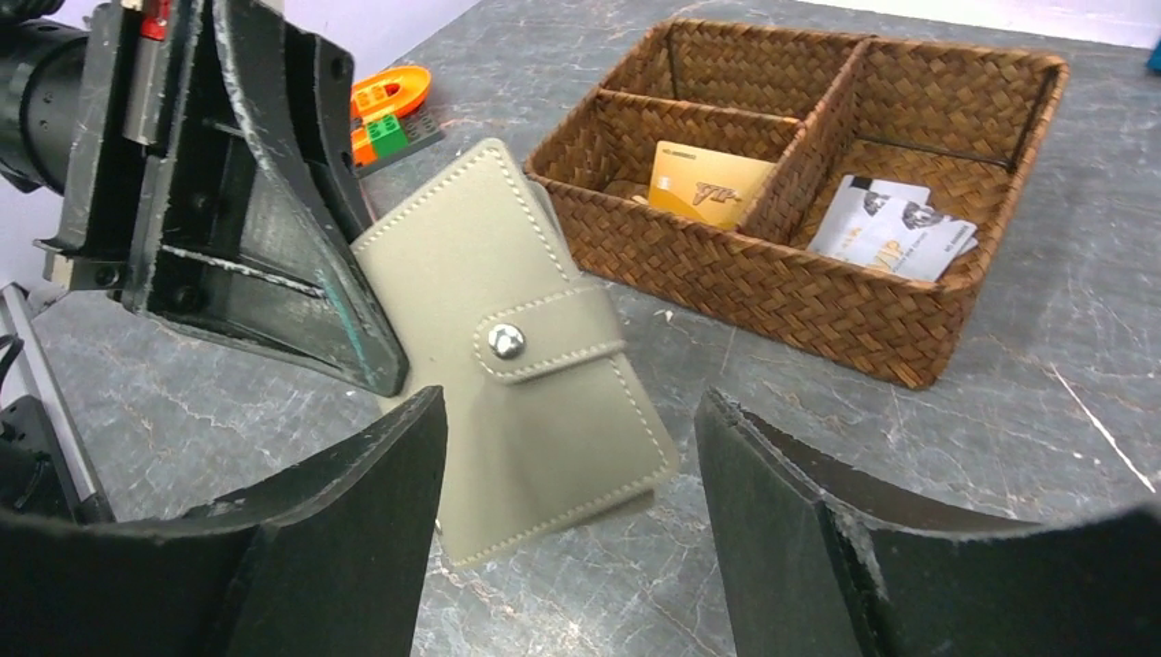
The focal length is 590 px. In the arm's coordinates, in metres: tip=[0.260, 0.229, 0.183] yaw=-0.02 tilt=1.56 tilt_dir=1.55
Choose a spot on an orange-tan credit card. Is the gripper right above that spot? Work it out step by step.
Orange-tan credit card: pixel (705, 185)
Spot straight below the gripper: (581, 419)
Offset right in the picture ≈ 0.056 m
Offset up in the picture ≈ 0.242 m
Picture right, in the arm's axes = (cos(yaw), sin(yaw)) = (cos(-0.02), sin(-0.02)) = (1.000, -0.020)
Picture up, in the arm's axes = (-sin(yaw), cos(yaw)) = (0.020, 1.000)
Move = offset right × picture right + offset up × picture up = 0.056 × (1.000, -0.020) + 0.242 × (0.020, 1.000) = (0.061, 0.241) m
Target = tip + move = (0.260, 0.229) + (0.061, 0.241) = (0.321, 0.470) m
Distance to move = √(0.061² + 0.241²) = 0.249 m
Lined up (within 0.02 m)? 0.249 ≥ 0.02, so no
